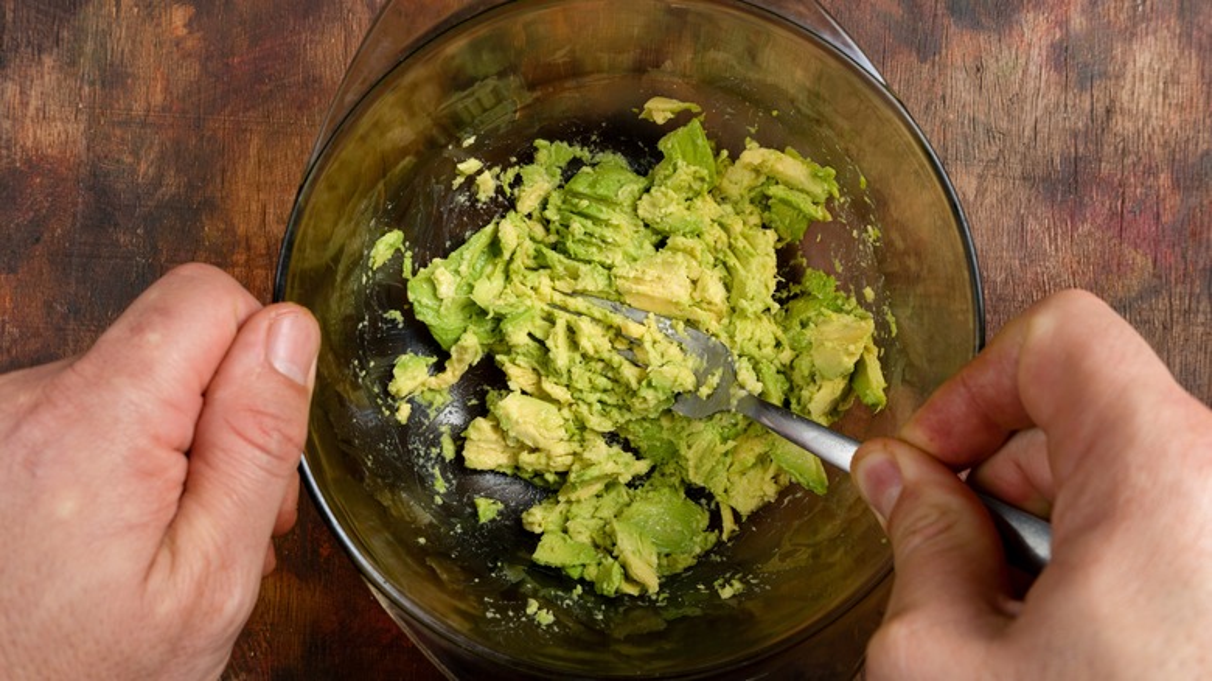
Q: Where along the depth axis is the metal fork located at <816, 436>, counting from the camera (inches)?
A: Roughly 17.5 inches
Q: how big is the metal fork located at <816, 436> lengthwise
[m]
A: Roughly 0.188 meters
